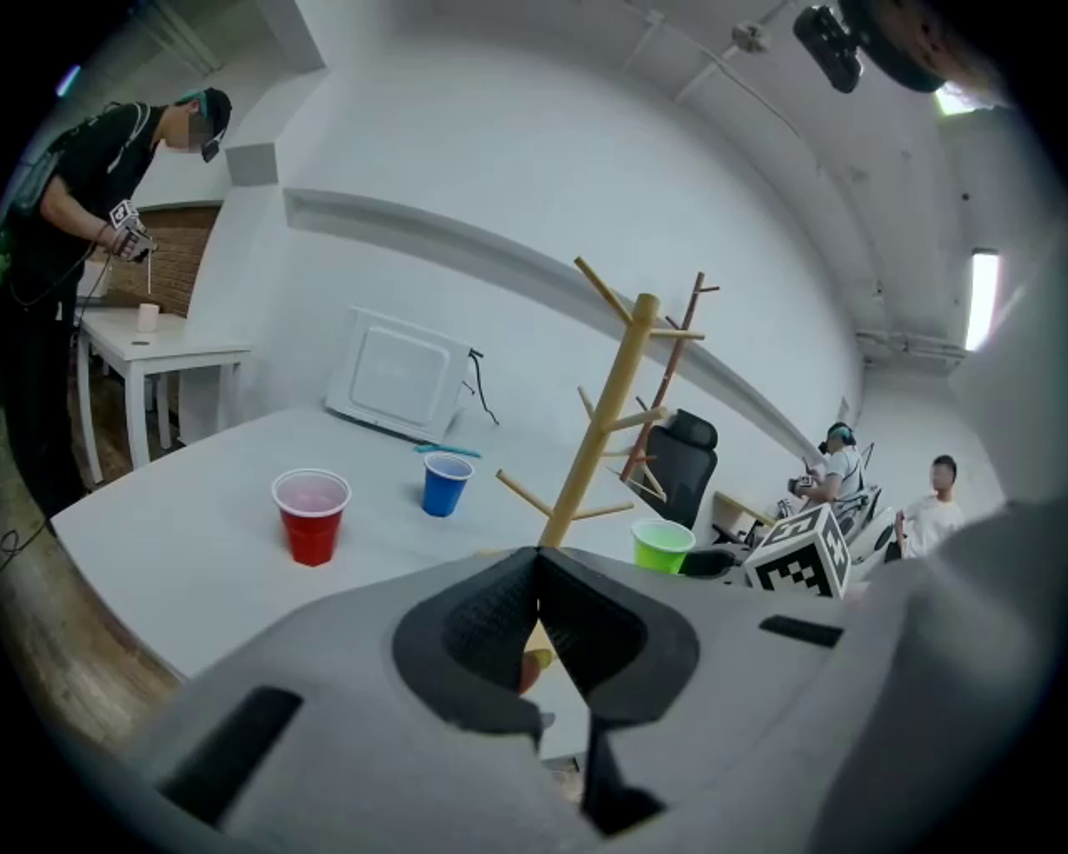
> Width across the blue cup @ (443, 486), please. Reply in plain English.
Just about 2.3 in.
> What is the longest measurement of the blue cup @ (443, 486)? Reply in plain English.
I'd put the blue cup @ (443, 486) at 3.8 in.
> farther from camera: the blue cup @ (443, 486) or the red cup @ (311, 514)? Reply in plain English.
Probably the blue cup.
